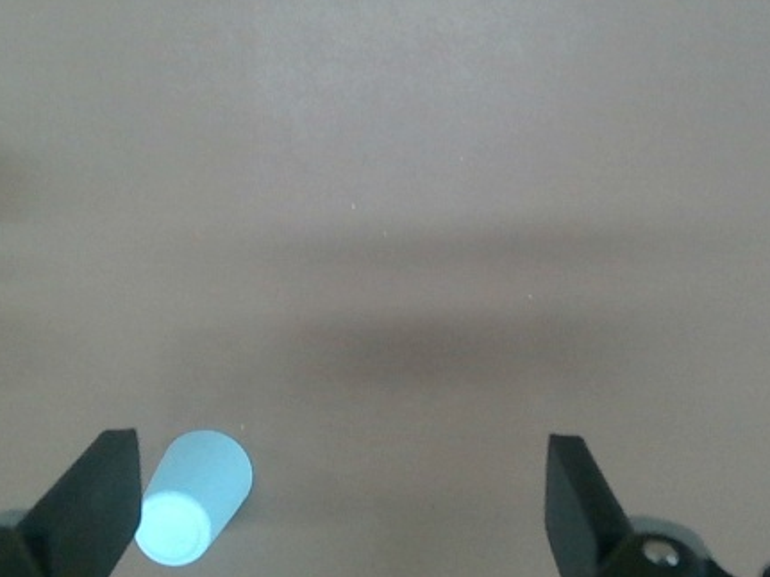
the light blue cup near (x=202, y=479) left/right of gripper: Left
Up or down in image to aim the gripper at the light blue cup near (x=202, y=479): Down
